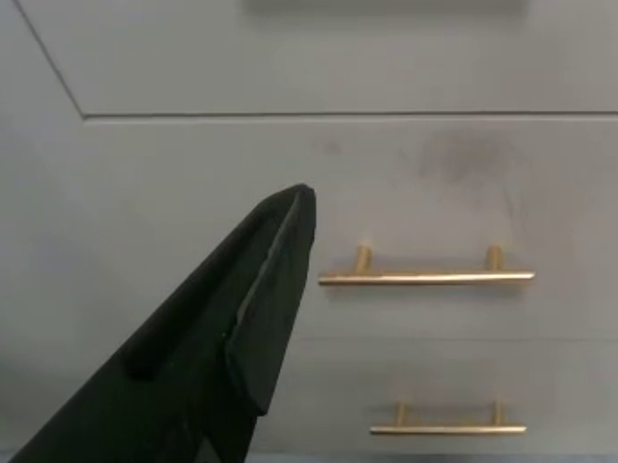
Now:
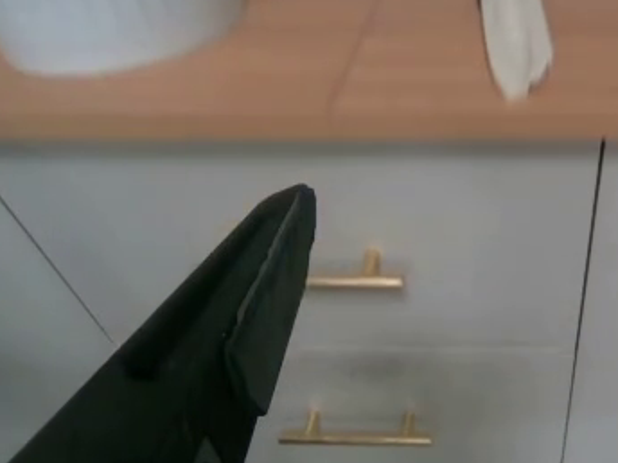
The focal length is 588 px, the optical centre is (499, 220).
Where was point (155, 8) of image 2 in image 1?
out of view
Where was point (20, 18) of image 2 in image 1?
out of view
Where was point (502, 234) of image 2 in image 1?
out of view
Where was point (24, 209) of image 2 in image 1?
out of view
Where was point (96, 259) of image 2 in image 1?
out of view
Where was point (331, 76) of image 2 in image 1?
out of view
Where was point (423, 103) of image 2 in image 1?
out of view
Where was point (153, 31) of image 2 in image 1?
out of view
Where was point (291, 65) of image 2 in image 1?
out of view
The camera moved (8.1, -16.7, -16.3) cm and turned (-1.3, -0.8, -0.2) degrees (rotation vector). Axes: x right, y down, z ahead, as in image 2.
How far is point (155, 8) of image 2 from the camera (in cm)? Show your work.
In image 1: out of view, so can't triangulate
Depth by eye ≈ 35.2 cm
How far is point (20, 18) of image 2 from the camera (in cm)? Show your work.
In image 1: out of view, so can't triangulate
Depth by eye ≈ 33.0 cm
